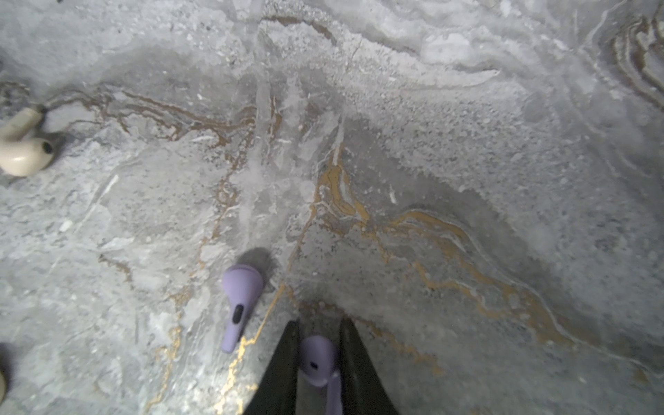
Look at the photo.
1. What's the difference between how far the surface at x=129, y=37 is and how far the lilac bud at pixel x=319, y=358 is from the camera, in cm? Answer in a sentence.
The depth of the surface at x=129, y=37 exceeds that of the lilac bud at pixel x=319, y=358 by 3.1 cm.
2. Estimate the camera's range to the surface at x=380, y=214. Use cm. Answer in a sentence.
The estimated depth of the surface at x=380, y=214 from the camera is 10.5 cm.
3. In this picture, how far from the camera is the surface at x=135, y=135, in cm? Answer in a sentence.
In this image, the depth of the surface at x=135, y=135 is roughly 11.1 cm.
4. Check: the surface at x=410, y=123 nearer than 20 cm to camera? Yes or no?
yes
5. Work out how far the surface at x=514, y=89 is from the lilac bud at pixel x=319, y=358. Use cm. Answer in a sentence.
The vector from the surface at x=514, y=89 to the lilac bud at pixel x=319, y=358 has a length of 14.2 cm.
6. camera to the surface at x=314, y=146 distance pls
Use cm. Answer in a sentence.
The camera sees the surface at x=314, y=146 at a depth of 10.9 cm.
